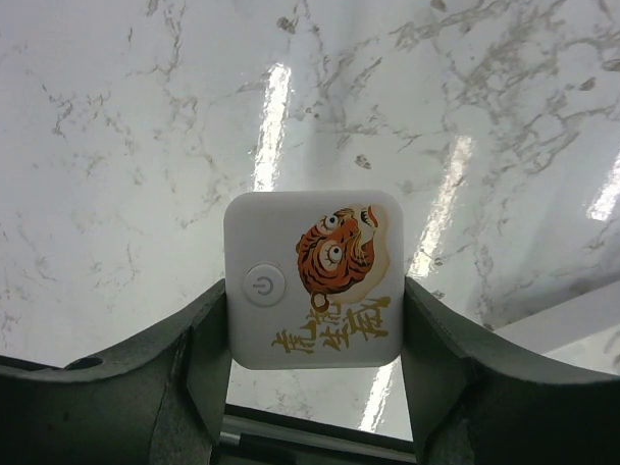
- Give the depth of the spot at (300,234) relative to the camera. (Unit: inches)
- It's roughly 5.0 inches from the lens.
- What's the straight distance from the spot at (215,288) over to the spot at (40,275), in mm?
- approx 231 millimeters
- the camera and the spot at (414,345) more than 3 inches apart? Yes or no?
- Yes
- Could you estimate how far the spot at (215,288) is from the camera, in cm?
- The camera is 13.4 centimeters from the spot at (215,288).
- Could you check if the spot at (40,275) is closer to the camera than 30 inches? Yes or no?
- Yes
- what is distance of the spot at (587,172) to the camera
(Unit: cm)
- The camera is 22.8 centimeters from the spot at (587,172).
